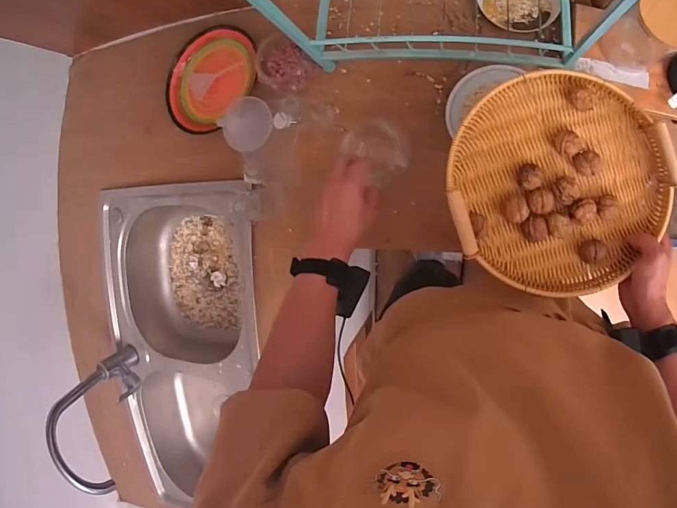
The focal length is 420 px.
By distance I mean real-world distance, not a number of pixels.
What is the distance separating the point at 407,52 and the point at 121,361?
0.835 m

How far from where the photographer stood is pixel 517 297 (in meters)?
0.490

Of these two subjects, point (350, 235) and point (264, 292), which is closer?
point (350, 235)

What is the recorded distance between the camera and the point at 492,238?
492mm

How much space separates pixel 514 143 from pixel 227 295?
0.729m

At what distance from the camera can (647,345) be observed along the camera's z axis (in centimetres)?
36.7

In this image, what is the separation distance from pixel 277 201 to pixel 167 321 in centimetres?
46.1

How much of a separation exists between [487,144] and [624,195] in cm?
18.3

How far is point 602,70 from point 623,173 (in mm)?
231

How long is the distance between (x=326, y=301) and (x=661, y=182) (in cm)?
44.4

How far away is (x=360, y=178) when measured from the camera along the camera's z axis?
1.879ft

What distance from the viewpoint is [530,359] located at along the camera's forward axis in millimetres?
327

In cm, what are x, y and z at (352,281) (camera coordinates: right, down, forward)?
(1.8, 3.6, 55.6)

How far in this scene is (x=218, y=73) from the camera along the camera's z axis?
0.730m

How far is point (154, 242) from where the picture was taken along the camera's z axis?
3.077 ft

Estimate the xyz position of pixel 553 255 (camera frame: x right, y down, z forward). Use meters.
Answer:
(0.261, 0.001, 0.468)

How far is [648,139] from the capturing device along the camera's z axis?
39.9cm

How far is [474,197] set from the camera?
1.605 feet

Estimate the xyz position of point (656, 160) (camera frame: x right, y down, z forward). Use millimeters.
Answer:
(376, -123, 395)
